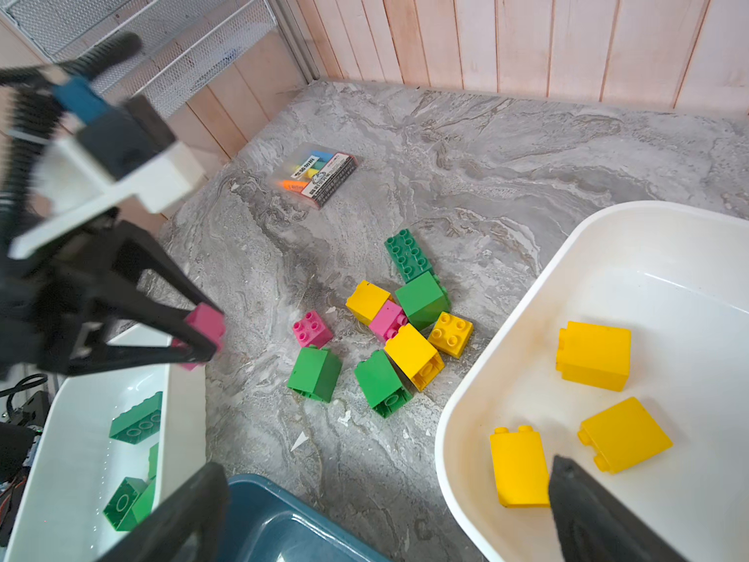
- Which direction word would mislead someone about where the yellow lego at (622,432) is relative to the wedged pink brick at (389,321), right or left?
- left
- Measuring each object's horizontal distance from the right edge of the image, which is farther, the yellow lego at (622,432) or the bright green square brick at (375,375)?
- the bright green square brick
